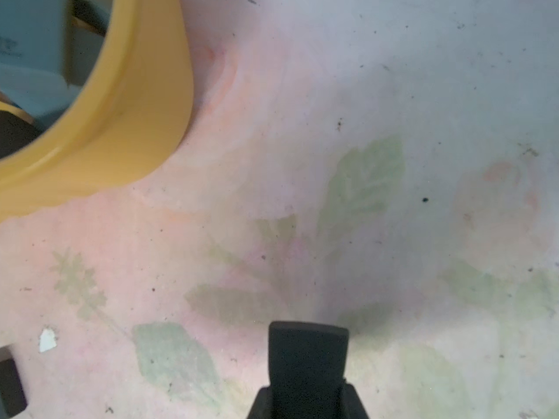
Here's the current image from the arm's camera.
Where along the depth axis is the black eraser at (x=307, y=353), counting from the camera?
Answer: Depth: 8.5 cm.
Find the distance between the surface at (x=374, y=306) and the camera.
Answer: 13.0 cm or so.
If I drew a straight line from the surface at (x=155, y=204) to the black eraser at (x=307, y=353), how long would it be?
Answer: It's about 10.0 cm.
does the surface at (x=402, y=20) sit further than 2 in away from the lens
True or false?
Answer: True
